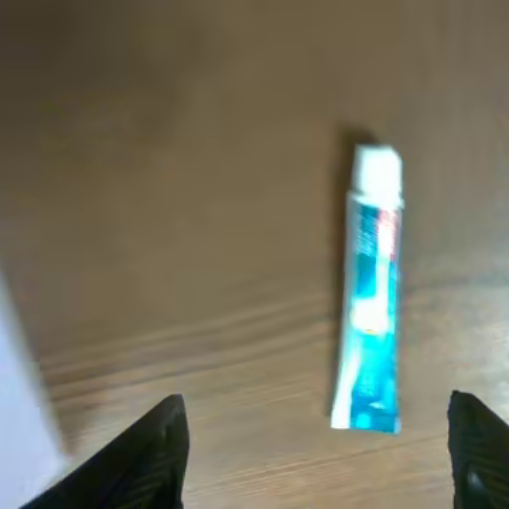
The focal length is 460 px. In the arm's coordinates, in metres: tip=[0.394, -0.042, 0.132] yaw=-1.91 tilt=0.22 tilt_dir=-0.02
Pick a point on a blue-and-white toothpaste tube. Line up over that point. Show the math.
Blue-and-white toothpaste tube: at (373, 289)
Where the gripper would land: (328, 265)
Gap right in the image ~ 0.021 m
Gap up in the image ~ -0.006 m
Image right, in the arm's axes = (cos(yaw), sin(yaw)) = (cos(-1.91), sin(-1.91)) = (-0.333, -0.943)
Image up, in the arm's axes = (-sin(yaw), cos(yaw)) = (0.943, -0.333)
Move = gap right * image right + gap up * image up = 0.021 * (-0.333, -0.943) + (-0.006) * (0.943, -0.333) = (-0.013, -0.018) m
Target = tip + move = (0.394, -0.042) + (-0.013, -0.018) = (0.381, -0.060) m
Length of the move = sqrt((-0.013)**2 + (-0.018)**2) = 0.022 m
Lined up before the move (within 0.02 m)? 0.022 >= 0.02, so no
